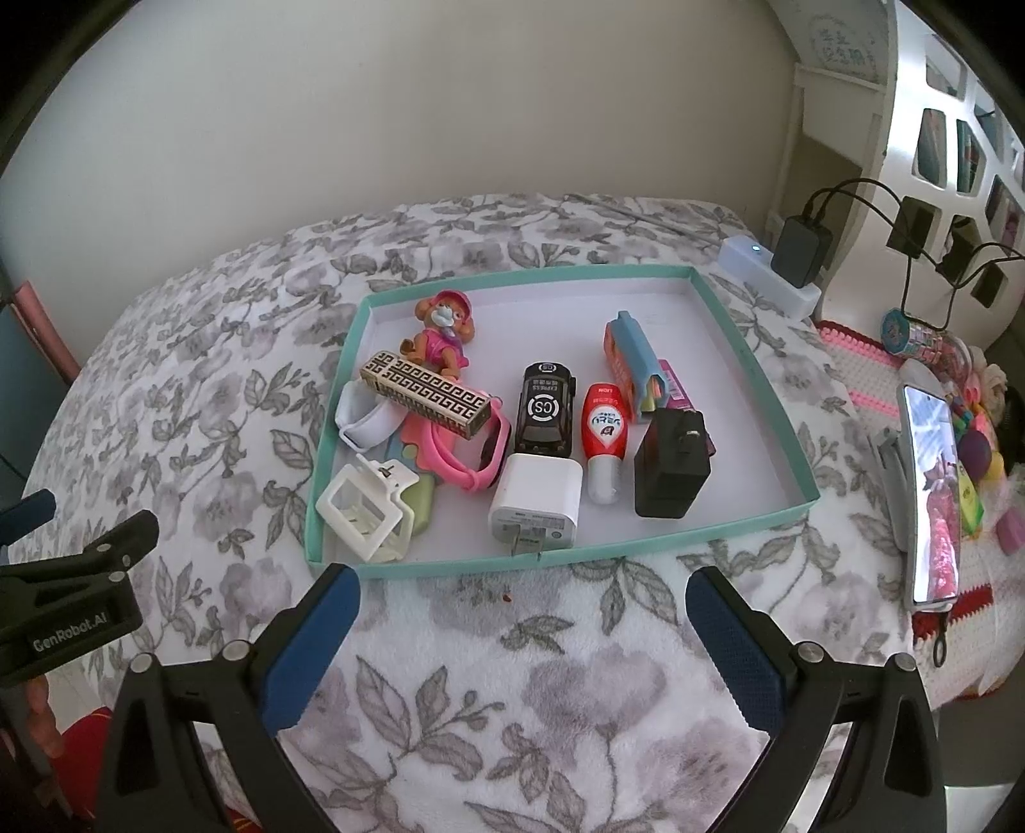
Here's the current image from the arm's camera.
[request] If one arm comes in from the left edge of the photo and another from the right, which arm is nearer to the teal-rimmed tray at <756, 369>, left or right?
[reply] right
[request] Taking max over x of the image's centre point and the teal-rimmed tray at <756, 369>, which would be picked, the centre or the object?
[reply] the object
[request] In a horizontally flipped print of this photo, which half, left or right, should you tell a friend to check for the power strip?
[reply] left
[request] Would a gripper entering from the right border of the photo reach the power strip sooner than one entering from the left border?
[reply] yes
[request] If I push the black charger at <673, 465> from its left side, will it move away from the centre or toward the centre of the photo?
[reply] away from the centre
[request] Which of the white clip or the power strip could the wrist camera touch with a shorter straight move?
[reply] the white clip
